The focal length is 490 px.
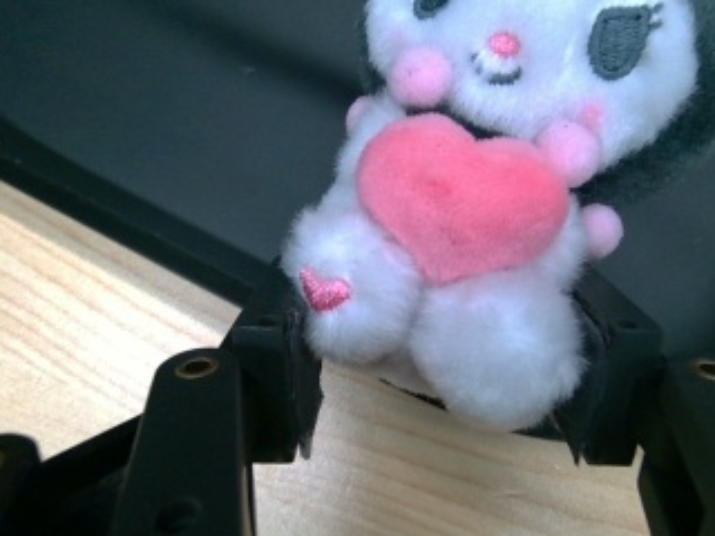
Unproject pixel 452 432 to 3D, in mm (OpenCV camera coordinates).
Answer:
(26, 45, 133)

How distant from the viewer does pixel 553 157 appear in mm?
61

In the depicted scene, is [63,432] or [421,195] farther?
[63,432]

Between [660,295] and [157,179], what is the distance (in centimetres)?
14.8

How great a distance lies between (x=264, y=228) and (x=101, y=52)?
0.076m

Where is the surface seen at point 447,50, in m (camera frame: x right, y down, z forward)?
(0.013, -0.030, 0.066)

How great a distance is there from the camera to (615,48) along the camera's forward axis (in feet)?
0.197

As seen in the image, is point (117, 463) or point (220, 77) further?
point (220, 77)

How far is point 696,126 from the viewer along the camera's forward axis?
2.51 inches

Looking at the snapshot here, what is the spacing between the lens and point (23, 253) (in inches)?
5.96

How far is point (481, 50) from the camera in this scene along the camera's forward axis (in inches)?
2.54

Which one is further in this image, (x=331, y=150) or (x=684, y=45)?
(x=331, y=150)

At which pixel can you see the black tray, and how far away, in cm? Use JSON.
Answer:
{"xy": [81, 101], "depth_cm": 15.2}

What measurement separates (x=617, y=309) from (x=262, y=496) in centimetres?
10.9

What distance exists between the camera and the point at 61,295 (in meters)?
0.149

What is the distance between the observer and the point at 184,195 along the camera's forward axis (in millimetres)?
146

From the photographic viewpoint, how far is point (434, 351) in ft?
0.197

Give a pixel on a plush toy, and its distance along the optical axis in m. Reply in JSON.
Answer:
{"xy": [472, 224], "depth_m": 0.056}
